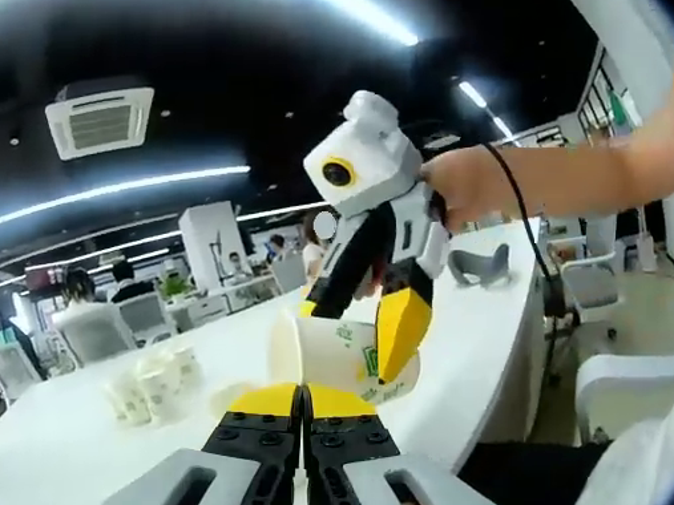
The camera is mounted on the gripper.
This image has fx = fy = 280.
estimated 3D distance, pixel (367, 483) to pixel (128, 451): 0.4 m
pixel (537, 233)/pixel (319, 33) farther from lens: Pixel (319, 33)
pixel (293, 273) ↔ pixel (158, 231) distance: 4.4 m
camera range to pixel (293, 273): 2.0 m
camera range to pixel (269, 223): 5.2 m
